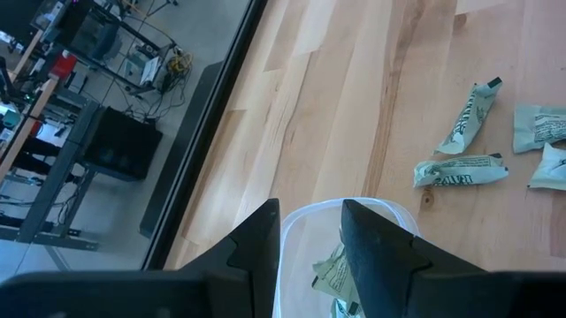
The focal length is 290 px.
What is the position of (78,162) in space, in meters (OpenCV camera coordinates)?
(-1.599, 0.010, 2.188)

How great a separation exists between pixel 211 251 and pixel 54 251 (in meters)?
4.137

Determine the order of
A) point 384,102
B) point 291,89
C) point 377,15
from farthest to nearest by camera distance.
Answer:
point 291,89 > point 377,15 > point 384,102

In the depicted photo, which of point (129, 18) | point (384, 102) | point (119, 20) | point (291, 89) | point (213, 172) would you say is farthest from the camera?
point (129, 18)

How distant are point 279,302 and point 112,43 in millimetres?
3730

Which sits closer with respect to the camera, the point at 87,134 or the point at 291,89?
the point at 291,89

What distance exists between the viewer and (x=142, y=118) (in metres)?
2.765

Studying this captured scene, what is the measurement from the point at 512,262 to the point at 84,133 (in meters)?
2.763

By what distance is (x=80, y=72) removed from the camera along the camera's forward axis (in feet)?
11.947

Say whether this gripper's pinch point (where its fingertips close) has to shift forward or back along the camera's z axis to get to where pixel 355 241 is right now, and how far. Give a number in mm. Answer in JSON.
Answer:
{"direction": "back", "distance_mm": 21}

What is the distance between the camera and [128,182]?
261.4 centimetres

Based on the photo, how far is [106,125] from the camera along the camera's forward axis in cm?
224.0

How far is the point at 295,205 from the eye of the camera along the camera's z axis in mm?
257

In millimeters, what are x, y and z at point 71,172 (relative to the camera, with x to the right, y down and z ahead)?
(-1880, 96, 2486)

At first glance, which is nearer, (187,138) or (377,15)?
(377,15)

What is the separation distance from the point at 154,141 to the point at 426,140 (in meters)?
2.619

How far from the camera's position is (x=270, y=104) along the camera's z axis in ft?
1.098

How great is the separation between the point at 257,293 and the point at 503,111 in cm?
19.6

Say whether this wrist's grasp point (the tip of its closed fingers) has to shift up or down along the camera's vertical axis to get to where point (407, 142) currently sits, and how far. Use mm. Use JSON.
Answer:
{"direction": "up", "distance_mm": 33}

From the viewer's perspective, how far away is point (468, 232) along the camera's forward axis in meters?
0.168

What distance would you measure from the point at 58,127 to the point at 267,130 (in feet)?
12.666

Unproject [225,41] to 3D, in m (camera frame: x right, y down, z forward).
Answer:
(-0.509, -1.031, 2.437)

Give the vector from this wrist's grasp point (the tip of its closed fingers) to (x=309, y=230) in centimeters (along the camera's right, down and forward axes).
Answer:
(1.0, 3.8, 12.8)

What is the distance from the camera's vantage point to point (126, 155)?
2334mm

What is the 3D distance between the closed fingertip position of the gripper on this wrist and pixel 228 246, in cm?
4.7

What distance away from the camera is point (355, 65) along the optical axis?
27.5 cm
